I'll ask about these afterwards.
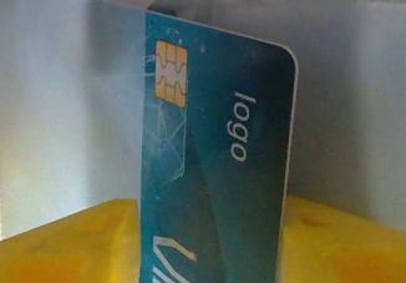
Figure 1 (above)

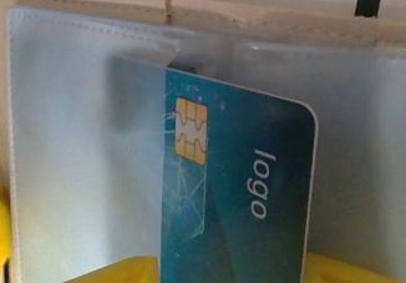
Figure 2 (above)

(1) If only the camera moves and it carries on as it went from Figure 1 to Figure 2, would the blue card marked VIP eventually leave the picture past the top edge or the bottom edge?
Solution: The bottom edge
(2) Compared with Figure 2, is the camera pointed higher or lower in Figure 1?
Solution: Lower
